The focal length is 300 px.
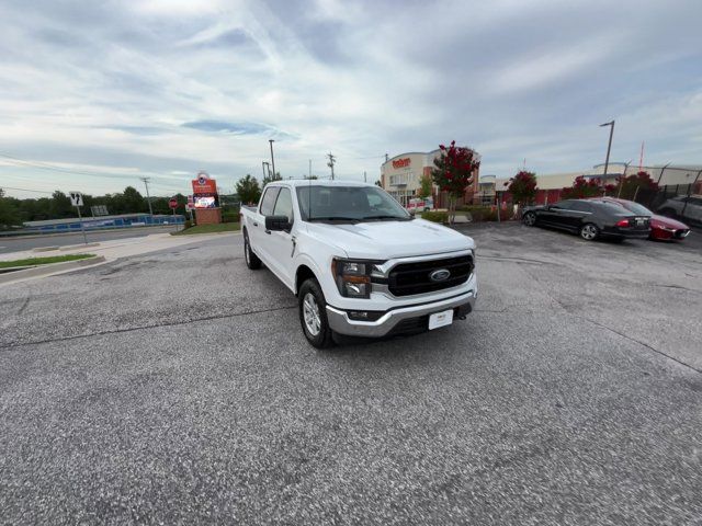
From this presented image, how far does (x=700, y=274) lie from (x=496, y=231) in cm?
700

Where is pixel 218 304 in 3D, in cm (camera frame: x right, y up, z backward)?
(-215, -67, -491)

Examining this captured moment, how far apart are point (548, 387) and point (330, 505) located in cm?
222

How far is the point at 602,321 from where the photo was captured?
14.0 ft

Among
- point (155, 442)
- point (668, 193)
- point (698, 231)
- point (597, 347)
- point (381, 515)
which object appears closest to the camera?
point (381, 515)

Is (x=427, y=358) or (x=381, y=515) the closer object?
(x=381, y=515)

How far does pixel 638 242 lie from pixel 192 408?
46.9 ft

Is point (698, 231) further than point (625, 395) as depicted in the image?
Yes

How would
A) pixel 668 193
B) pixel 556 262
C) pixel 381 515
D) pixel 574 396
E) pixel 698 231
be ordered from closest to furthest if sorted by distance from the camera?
1. pixel 381 515
2. pixel 574 396
3. pixel 556 262
4. pixel 698 231
5. pixel 668 193

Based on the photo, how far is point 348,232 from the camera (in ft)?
10.4

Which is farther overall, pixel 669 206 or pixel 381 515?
pixel 669 206

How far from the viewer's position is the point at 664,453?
6.76 ft

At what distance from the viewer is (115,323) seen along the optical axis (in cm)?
423

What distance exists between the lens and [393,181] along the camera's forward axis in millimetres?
55469

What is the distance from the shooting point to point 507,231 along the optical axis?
43.5 ft

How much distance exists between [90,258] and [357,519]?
417 inches

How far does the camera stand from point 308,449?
2.10 m

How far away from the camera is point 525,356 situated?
10.8 ft

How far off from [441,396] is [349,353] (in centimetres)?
106

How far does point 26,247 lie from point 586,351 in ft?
132

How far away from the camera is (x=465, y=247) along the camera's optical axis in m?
3.14

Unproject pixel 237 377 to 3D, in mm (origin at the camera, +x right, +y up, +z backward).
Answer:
(-1096, -1107, -2914)

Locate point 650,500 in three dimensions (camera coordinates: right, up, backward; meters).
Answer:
(1.73, -1.37, -1.74)
